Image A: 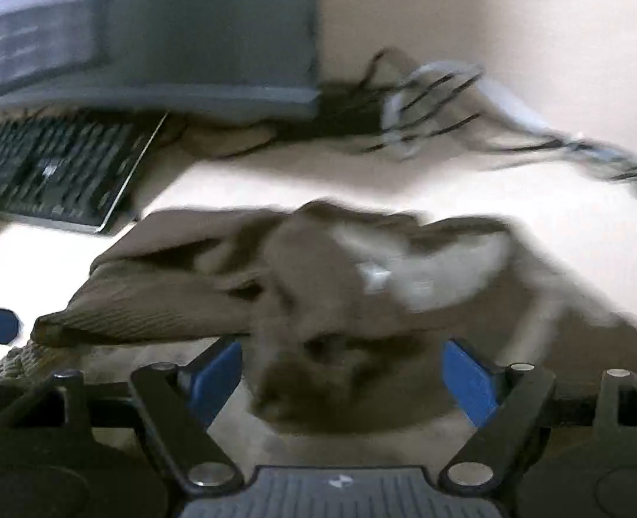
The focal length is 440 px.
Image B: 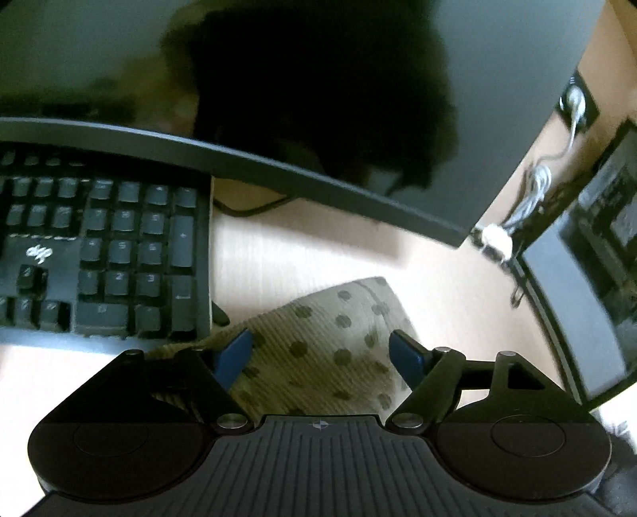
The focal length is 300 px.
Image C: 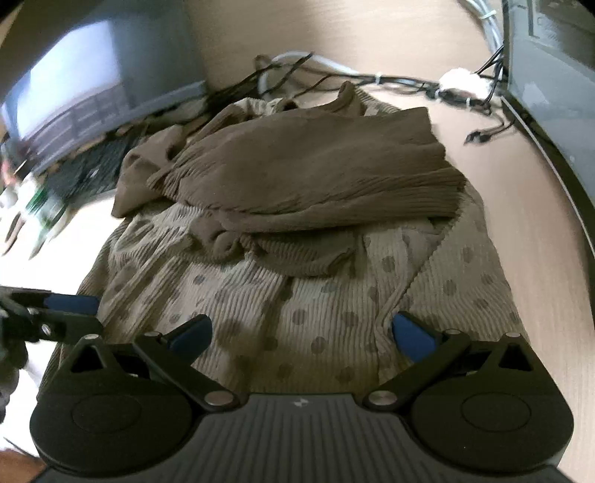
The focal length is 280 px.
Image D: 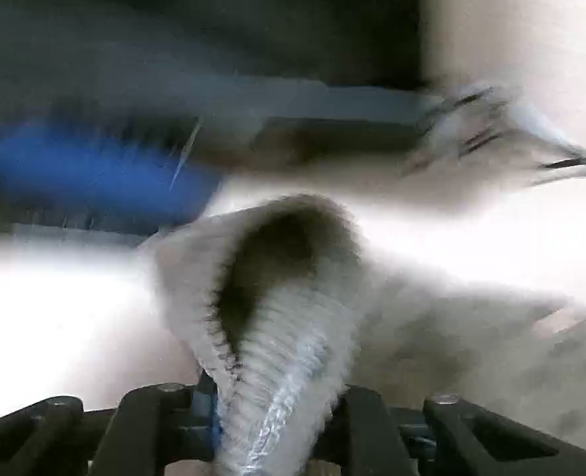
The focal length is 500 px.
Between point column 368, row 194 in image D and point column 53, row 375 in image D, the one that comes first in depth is point column 53, row 375 in image D.
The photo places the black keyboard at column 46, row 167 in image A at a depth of 34 centimetres.
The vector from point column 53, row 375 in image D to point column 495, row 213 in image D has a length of 30 centimetres.
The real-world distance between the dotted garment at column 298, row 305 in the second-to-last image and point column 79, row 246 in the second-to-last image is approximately 29 centimetres.
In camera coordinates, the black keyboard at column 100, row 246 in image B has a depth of 13 centimetres.
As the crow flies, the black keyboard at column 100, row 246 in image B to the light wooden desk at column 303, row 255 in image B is 17 centimetres.
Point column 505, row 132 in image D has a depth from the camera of 45 centimetres.
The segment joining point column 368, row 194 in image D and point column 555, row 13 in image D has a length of 27 centimetres.
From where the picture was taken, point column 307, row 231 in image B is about 29 centimetres away.
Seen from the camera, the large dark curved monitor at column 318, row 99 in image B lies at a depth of 13 centimetres.
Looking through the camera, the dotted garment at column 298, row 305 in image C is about 14 centimetres away.
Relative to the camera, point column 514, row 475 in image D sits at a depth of 6 centimetres.
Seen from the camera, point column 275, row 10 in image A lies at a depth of 22 centimetres.
